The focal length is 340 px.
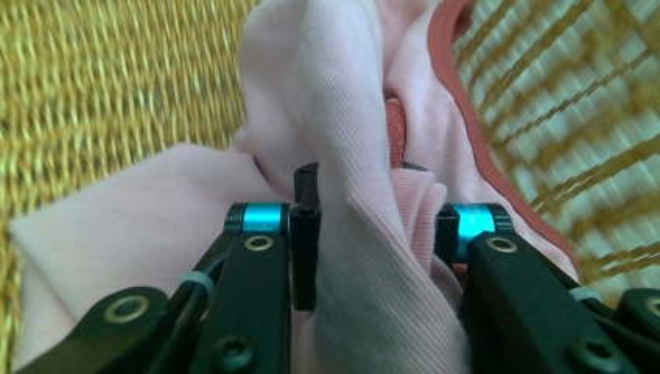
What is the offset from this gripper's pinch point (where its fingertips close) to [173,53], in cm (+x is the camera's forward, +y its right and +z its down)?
(7.8, -9.9, -8.3)

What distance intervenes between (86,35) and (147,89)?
57 millimetres

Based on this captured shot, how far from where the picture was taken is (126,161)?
6.51 inches

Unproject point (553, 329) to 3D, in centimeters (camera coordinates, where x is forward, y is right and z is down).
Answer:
(5.1, 3.4, 2.2)

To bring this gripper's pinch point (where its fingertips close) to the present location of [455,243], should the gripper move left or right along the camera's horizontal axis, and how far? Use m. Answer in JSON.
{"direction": "right", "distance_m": 0.023}

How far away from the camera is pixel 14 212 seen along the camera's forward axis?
153 mm

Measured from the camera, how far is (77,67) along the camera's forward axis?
18.6cm

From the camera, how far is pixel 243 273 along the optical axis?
64mm

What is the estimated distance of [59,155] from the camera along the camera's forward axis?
0.165m

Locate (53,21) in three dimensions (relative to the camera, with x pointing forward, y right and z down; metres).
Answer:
(0.197, -0.163, -0.098)

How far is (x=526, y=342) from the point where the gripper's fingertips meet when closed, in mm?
68

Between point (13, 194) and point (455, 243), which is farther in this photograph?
point (13, 194)

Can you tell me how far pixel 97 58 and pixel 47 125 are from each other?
0.152 feet

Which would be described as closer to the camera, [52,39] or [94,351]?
[94,351]

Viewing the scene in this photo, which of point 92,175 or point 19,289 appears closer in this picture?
point 19,289

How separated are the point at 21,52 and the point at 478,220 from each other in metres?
0.247

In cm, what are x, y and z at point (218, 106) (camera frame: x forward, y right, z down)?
(17.9, -5.9, -4.3)

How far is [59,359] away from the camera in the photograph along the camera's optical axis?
0.048 m

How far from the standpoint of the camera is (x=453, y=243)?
0.088 m

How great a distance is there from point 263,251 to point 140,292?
0.024 m

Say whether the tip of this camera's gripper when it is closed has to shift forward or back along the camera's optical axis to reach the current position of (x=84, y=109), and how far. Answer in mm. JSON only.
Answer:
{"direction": "forward", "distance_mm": 62}

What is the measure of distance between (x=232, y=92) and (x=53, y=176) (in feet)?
0.311

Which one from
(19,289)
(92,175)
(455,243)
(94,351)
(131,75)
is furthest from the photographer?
(131,75)

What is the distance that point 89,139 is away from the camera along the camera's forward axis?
0.555ft

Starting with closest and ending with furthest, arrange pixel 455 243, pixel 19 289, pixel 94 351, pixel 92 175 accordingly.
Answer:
pixel 94 351 → pixel 455 243 → pixel 19 289 → pixel 92 175

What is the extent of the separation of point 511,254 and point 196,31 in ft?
0.666

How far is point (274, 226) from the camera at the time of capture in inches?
3.52
